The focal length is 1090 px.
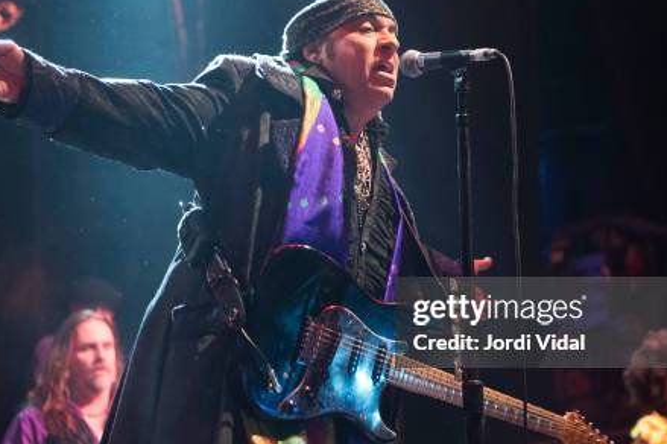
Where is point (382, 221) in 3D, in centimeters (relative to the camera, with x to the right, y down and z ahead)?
(15, 0, 343)

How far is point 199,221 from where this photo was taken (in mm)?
3073

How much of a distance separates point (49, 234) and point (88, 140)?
2640 mm

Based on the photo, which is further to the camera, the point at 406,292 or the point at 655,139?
the point at 655,139

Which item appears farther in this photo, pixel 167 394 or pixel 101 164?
pixel 101 164

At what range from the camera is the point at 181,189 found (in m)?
5.66

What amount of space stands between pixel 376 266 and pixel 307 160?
0.42 meters

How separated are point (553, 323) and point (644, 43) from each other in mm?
6453

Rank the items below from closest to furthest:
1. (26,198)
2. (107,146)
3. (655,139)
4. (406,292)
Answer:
1. (107,146)
2. (406,292)
3. (26,198)
4. (655,139)

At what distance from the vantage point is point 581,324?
15.4ft

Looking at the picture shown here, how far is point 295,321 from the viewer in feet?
9.79

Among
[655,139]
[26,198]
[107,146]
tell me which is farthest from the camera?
[655,139]

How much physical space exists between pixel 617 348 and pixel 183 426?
3936 millimetres

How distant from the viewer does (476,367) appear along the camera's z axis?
3201 mm

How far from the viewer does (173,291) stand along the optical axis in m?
3.10

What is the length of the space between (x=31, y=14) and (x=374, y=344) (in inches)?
118

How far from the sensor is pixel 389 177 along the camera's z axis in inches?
139

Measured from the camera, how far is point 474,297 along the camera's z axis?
3.37 meters

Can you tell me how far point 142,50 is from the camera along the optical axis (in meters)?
5.61

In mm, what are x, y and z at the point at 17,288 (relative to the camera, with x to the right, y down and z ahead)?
(-1532, 320, 5256)

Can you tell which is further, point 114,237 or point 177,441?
point 114,237

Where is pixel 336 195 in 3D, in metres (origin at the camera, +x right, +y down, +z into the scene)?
(0.01, -0.08, 3.18)

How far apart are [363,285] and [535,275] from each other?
2769 mm
